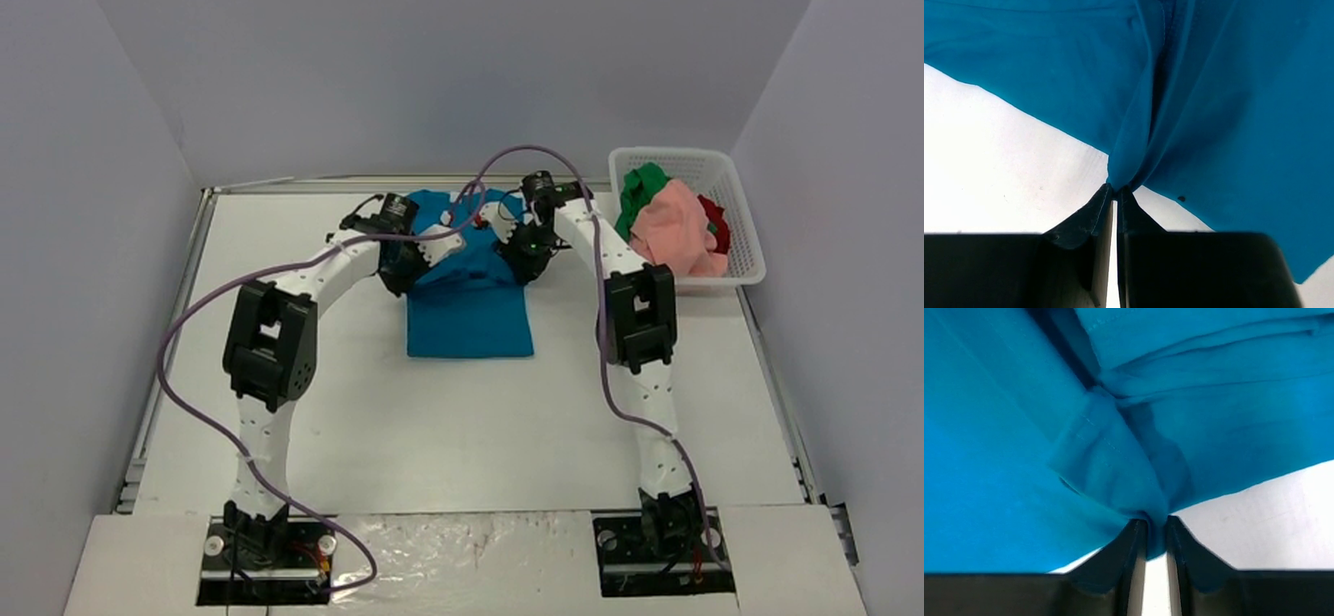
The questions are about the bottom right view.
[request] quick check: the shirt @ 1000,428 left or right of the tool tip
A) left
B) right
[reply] A
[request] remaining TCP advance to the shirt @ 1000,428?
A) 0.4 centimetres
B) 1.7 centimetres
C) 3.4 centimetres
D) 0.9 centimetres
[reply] C
